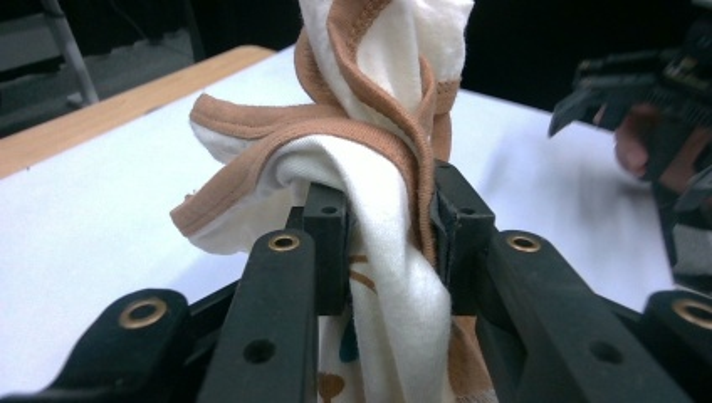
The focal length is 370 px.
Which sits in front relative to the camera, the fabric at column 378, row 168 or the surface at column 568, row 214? The fabric at column 378, row 168
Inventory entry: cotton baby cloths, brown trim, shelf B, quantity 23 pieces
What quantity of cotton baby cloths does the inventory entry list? The entry lists 23 pieces.
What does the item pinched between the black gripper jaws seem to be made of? It seems to be made of soft cloth.
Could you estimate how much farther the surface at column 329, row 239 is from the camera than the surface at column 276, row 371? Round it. 0.04 metres
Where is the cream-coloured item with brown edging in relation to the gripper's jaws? It is held between the two jaws of the gripper.
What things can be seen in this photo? Black gripper, cream and brown cloth, white tabletop, part of a hand, another black device
